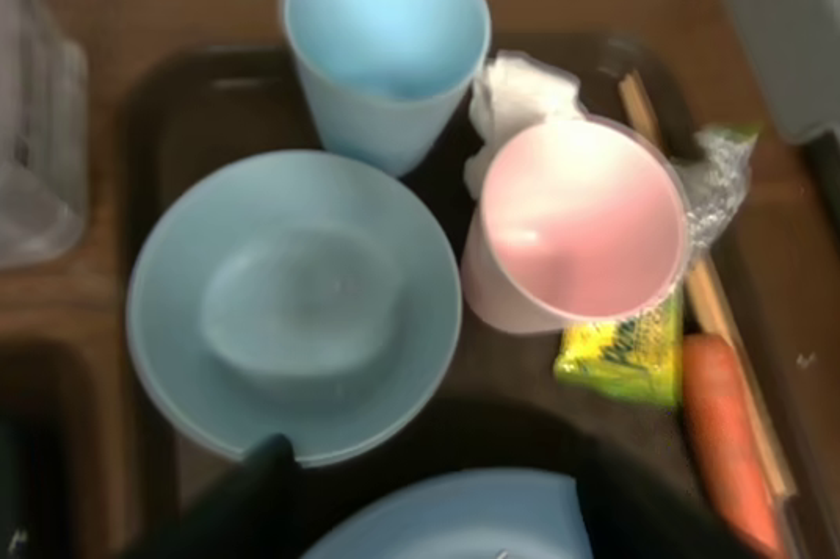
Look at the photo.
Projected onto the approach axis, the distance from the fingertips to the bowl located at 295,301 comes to 13 centimeters.
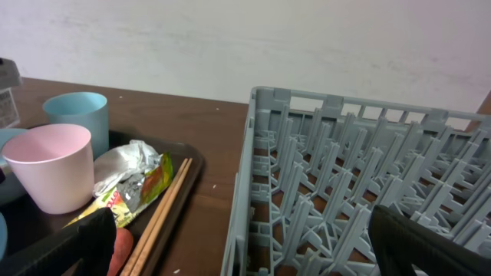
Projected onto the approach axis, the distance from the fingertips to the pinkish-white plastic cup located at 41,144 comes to 18 centimeters.
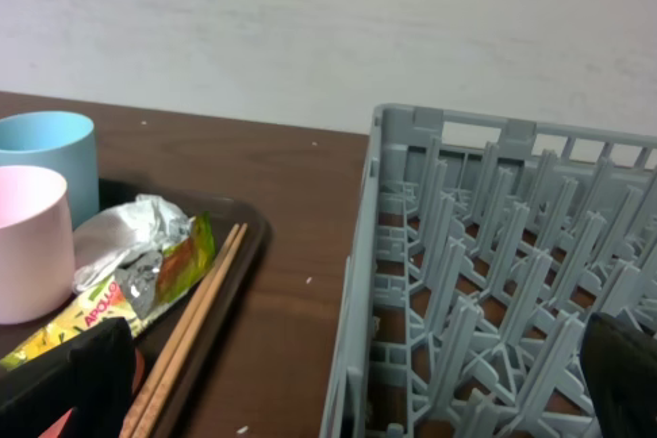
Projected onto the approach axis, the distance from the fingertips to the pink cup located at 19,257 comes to 14 centimeters.
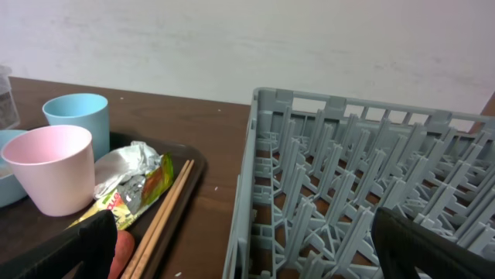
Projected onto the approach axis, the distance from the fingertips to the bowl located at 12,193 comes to 15 centimeters.
